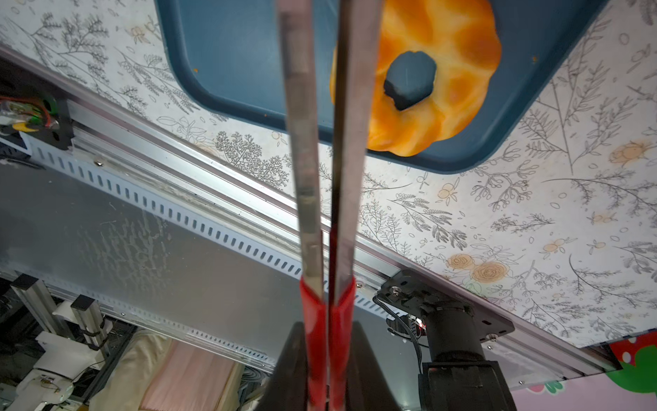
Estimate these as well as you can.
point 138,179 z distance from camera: 27.8 cm
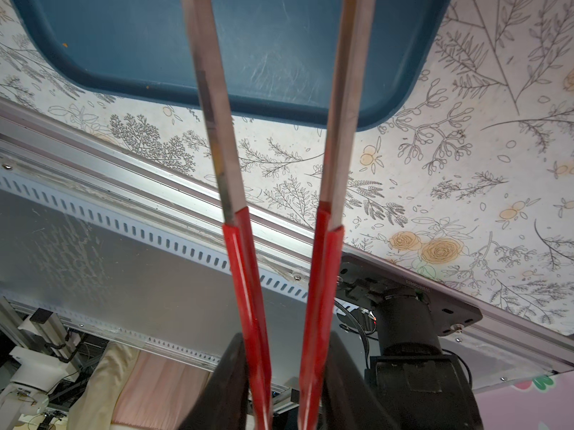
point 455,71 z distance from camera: 16.1 cm
